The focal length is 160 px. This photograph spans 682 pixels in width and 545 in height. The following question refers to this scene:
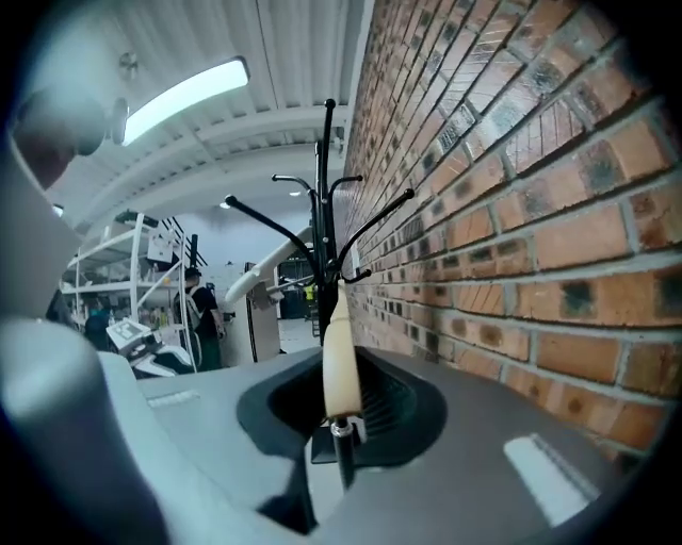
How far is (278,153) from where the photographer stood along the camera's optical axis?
4.769 ft

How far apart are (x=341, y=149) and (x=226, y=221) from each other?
4.667m

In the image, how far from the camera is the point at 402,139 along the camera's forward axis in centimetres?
38.1

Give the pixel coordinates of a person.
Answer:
(196, 314)

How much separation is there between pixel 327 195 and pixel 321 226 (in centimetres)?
7.9

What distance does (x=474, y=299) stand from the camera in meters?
0.228

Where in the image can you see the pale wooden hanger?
(338,363)

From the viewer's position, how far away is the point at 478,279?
219mm

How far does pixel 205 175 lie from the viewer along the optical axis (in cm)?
138.0

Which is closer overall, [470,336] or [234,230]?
[470,336]

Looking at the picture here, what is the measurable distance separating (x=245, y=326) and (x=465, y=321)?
8.140 feet

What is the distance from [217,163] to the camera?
1388 millimetres

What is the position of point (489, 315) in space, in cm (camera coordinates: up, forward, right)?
(-7.3, 19.7, 23.2)

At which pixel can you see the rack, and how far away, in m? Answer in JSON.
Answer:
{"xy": [325, 213], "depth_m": 0.344}

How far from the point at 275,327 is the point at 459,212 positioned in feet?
10.024

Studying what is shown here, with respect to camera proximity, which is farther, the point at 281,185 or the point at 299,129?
the point at 281,185

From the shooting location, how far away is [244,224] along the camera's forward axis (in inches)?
172.49

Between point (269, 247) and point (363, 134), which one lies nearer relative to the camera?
point (363, 134)

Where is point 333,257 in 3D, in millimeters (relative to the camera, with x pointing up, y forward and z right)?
(25, 332, -19)

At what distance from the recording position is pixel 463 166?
211 millimetres
